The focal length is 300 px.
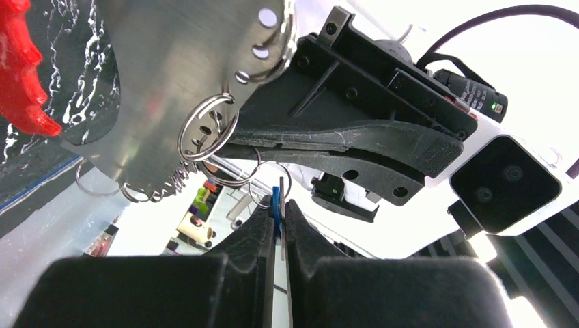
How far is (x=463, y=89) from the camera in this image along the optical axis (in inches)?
8.25

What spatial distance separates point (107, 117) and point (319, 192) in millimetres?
345

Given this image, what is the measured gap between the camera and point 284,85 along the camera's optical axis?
0.137 metres

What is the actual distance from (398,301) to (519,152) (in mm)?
167

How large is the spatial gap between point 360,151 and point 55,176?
14.57 inches

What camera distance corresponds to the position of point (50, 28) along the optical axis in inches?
8.38

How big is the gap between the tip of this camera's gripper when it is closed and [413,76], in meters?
0.096

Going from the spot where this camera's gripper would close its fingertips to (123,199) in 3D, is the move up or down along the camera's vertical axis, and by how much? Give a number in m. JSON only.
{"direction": "down", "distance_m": 0.069}

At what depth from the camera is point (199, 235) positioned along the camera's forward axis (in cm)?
309.2

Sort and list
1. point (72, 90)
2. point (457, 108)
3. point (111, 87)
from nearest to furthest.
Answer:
point (457, 108) < point (72, 90) < point (111, 87)

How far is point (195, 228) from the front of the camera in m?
3.100

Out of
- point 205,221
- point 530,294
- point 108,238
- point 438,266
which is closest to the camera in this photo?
point 438,266

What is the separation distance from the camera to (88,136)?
379 millimetres

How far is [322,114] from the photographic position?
136mm

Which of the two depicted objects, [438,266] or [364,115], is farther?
[364,115]

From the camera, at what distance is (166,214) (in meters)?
2.817

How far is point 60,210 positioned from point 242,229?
0.455 metres

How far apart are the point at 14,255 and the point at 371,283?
507 millimetres

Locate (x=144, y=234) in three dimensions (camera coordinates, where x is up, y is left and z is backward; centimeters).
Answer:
(-60.0, 124.9, -262.6)

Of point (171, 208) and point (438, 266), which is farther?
point (171, 208)

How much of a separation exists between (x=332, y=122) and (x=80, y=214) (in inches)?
21.83

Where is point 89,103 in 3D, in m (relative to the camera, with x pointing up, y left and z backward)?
(0.071, 0.217, -0.326)

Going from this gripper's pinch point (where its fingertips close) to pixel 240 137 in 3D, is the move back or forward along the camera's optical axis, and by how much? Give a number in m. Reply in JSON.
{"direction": "back", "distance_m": 0.038}

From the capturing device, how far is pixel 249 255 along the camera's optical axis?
0.075 m

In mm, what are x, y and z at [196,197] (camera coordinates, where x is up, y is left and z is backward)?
(-341, 960, -3255)

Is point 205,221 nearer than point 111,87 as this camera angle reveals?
No

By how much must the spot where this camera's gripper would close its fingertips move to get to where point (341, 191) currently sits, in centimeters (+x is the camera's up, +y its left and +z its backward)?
(-2.5, -10.1, -36.4)
